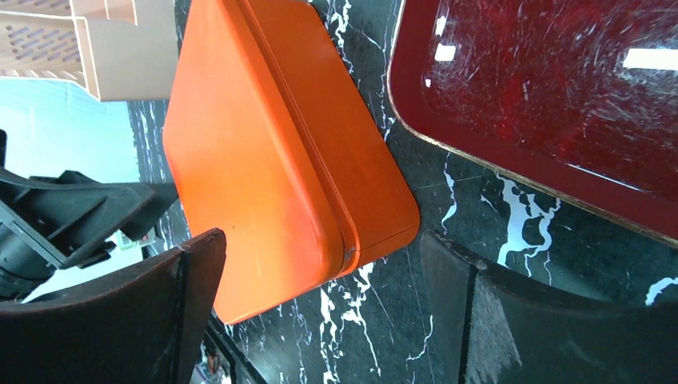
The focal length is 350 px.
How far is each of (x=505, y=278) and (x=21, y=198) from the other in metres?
0.33

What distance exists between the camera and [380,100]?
206mm

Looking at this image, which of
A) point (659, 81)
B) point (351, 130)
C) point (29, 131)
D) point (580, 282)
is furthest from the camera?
point (29, 131)

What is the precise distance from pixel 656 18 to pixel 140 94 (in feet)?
1.47

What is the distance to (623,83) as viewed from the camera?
12.3cm

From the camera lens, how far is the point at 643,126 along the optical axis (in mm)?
121

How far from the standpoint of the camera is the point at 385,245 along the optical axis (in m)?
0.19

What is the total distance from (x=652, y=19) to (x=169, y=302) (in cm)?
17.7

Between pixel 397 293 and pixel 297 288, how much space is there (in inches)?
3.10

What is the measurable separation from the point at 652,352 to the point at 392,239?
0.471ft

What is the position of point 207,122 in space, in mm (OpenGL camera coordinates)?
(-89, 49, -232)

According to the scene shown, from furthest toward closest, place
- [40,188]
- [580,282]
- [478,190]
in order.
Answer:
[40,188] > [478,190] > [580,282]

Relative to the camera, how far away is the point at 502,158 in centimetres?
14.9

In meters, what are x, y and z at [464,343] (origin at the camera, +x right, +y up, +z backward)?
(0.036, -0.042, -0.098)

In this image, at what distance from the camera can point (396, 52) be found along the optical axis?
0.560 feet

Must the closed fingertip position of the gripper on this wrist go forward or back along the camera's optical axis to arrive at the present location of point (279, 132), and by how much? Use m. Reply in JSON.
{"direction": "forward", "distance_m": 0.020}

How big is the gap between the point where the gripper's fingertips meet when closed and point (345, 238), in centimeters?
2.0

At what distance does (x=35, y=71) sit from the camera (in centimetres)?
53.2

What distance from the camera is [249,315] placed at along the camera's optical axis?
23.8 cm

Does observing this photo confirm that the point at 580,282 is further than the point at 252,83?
No

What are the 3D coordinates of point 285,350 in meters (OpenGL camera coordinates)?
(-0.057, -0.164, -0.368)

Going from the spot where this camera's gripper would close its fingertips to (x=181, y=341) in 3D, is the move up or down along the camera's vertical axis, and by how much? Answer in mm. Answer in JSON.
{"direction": "down", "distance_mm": 27}

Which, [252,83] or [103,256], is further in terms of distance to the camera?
[103,256]

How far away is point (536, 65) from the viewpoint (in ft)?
0.46

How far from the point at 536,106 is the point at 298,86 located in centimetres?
11.7

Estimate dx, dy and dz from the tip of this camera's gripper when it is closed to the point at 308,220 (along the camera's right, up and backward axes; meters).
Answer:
(-0.007, 0.006, -0.013)

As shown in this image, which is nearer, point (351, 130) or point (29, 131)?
point (351, 130)
